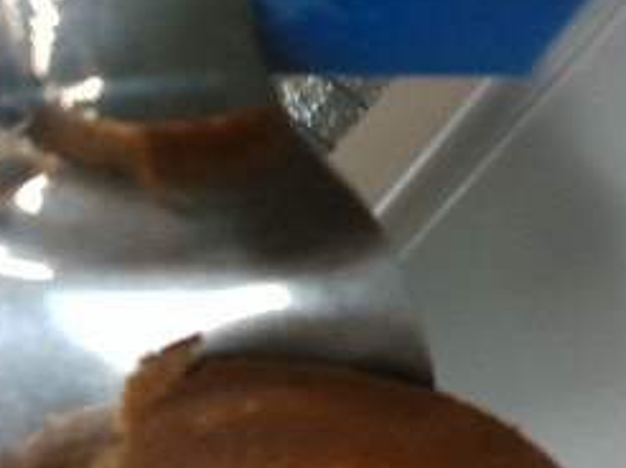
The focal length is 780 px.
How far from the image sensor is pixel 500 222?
0.508 feet

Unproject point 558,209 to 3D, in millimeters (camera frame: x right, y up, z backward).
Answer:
(49, 5, -155)

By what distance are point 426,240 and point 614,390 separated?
0.063 metres

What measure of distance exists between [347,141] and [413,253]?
2.6 centimetres

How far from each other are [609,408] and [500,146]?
7.5 cm

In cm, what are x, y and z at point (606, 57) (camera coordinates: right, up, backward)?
(5.4, 3.3, -14.1)

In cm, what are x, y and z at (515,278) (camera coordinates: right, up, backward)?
(4.2, -0.9, -16.2)

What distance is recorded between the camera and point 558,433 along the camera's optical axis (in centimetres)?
18.4

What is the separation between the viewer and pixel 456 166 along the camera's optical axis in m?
0.149

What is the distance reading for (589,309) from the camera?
0.550 ft

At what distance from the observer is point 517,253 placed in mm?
159

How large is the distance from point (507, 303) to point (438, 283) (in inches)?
0.65

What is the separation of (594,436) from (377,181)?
87 millimetres

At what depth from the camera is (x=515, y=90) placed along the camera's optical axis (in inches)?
5.62

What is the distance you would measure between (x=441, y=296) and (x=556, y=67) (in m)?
0.051

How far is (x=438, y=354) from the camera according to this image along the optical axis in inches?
6.65

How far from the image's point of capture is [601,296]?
0.546 ft

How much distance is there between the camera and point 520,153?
0.486 feet

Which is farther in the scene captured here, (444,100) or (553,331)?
(553,331)
